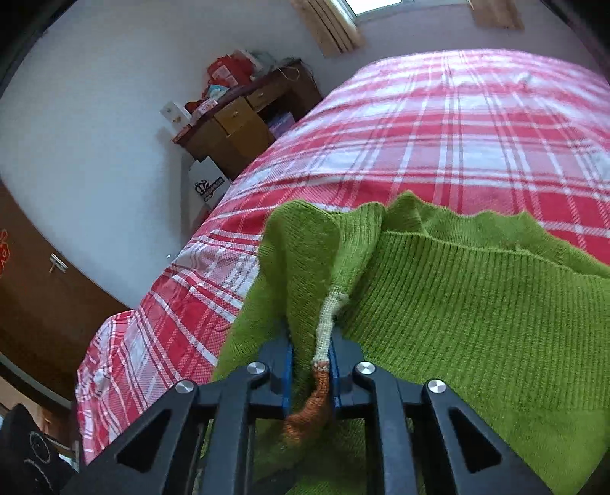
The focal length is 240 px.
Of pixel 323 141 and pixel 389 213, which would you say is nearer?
pixel 389 213

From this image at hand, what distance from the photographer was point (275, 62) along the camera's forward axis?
1.47 meters

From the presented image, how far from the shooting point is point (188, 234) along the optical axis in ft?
5.30

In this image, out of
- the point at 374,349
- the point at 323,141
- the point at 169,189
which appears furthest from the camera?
the point at 169,189

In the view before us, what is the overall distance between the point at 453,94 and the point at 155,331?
543mm

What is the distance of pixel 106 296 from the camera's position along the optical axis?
3.624ft

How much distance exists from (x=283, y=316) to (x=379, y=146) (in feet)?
0.70

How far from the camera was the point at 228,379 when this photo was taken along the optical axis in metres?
0.07

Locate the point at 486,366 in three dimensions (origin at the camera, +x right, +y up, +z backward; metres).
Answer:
(0.081, -0.046, -0.073)

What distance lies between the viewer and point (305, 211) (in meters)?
0.11

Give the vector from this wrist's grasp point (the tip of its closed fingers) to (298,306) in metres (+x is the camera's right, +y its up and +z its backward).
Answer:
(-0.004, 0.017, 0.024)

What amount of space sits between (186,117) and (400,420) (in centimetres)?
179.4

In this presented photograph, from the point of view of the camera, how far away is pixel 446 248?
0.365 feet

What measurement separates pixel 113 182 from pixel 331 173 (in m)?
1.65

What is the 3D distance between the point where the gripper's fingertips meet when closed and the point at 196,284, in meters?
0.17

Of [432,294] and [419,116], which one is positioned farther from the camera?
[419,116]

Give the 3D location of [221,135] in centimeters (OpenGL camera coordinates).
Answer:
(-50.5, 76.1, -119.2)

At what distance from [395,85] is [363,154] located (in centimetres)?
32.2

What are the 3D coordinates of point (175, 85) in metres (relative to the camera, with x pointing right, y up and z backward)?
(-1.023, 1.396, -1.234)

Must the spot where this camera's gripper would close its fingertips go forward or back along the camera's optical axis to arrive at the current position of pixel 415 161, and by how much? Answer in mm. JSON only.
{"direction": "forward", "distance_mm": 51}

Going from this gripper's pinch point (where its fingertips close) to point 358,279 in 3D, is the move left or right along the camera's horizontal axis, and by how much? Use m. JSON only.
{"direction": "right", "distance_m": 0.027}

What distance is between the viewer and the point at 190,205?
1.59 meters

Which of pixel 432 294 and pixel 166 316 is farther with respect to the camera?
pixel 166 316

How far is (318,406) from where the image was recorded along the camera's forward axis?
3.40 inches

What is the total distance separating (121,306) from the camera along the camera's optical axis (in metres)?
1.20

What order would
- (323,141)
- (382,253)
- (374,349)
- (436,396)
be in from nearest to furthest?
1. (436,396)
2. (374,349)
3. (382,253)
4. (323,141)
